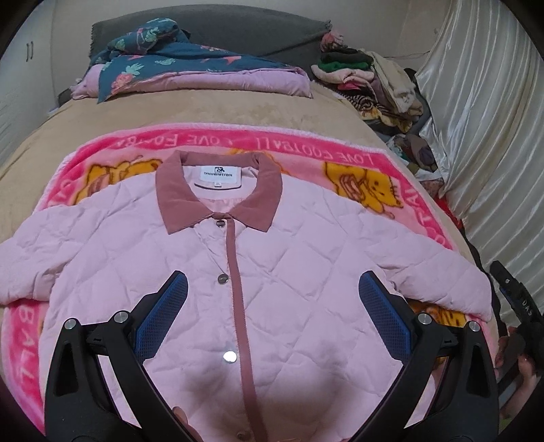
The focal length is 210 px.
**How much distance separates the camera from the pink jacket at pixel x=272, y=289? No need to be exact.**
25 cm.

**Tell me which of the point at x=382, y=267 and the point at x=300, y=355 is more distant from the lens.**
The point at x=382, y=267.

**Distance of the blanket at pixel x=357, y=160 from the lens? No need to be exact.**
56 cm.

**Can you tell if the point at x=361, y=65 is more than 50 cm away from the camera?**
Yes.

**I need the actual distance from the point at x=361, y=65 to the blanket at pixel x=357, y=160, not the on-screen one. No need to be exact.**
123 cm.

